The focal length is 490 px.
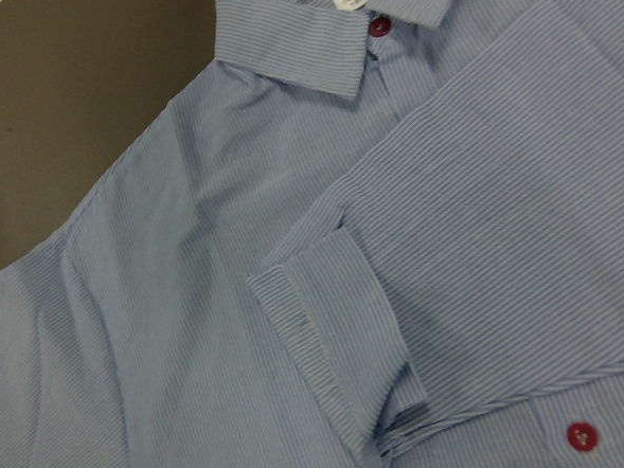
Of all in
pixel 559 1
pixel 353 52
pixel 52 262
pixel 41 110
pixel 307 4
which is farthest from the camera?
pixel 41 110

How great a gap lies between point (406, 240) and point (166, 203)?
0.530 feet

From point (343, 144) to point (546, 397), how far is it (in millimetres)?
168

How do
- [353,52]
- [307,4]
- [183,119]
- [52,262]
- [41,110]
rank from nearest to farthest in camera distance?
[353,52] → [307,4] → [183,119] → [52,262] → [41,110]

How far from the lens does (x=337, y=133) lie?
288 millimetres

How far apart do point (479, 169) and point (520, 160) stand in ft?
0.066

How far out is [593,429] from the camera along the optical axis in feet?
0.737

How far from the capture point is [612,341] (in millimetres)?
227

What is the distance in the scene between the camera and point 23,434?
354 millimetres

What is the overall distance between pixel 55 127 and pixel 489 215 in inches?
12.74

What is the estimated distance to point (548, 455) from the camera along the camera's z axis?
0.231m

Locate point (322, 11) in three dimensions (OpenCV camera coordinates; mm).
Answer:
(6, -136, 297)

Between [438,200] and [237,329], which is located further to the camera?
[237,329]

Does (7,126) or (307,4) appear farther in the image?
(7,126)

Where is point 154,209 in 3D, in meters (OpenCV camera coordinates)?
(-0.107, -0.017, 0.331)

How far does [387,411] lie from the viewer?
0.252 meters

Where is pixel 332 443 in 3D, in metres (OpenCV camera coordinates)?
(0.011, 0.115, 0.270)

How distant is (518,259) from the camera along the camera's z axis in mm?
245

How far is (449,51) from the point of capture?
0.891 ft

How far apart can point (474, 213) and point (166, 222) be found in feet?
0.636

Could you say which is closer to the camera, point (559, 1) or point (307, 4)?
point (559, 1)

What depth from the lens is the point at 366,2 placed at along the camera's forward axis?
0.962ft
